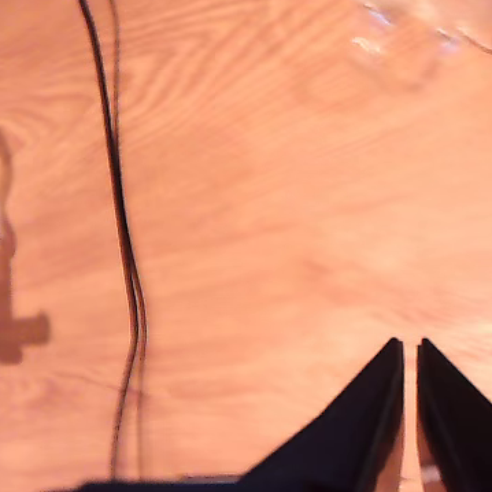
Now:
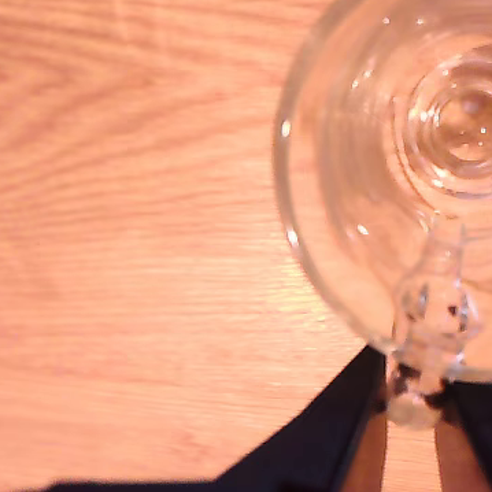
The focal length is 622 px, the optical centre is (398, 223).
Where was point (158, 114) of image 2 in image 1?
[258, 39]
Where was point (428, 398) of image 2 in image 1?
moved
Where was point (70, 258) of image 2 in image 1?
[223, 155]
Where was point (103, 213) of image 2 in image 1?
[237, 116]
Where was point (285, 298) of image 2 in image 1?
[353, 133]
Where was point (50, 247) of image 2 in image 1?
[211, 152]
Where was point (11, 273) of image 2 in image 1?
[192, 178]
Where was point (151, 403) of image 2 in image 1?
[283, 243]
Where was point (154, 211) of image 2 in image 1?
[265, 104]
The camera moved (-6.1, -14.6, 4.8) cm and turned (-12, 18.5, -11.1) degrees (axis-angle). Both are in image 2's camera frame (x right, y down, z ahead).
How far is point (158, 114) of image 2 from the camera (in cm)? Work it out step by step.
Same point in image 1: (258, 39)
Lens distortion: small
Corrected for the turn = (258, 39) rotated by (12, -18.5, 11.1) degrees = (59, -206)
Shift in y = -206 - 114 = -320 px
Pixels from centre = -206 - 223 = -429 px
Depth = (focal length · move down - pixels from centre · move ahead) / shift = (622 · (-14.6) - (-429) · 4.8) / (-320) = (-9081.2 - (-2059.2)) / (-320) = -7022 / (-320) = 21.9 cm
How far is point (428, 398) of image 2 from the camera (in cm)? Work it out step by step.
Same point in image 1: it moved, so can't triangulate
Depth by eye ≈ 11.4 cm
